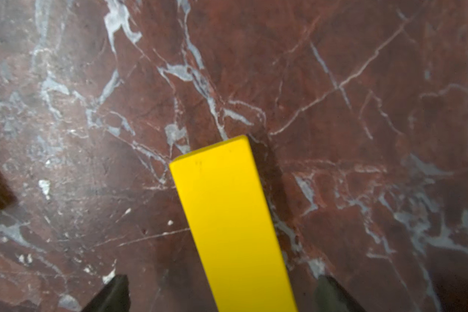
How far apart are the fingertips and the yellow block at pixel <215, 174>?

Distance is 4.0 cm.

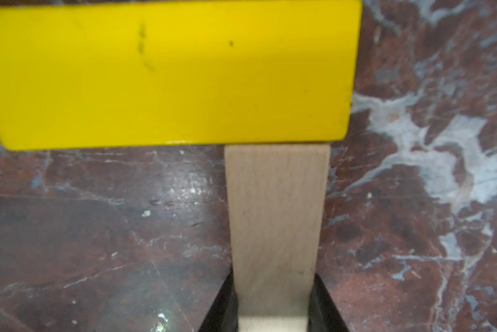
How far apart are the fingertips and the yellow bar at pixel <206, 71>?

Distance is 8.5 cm.

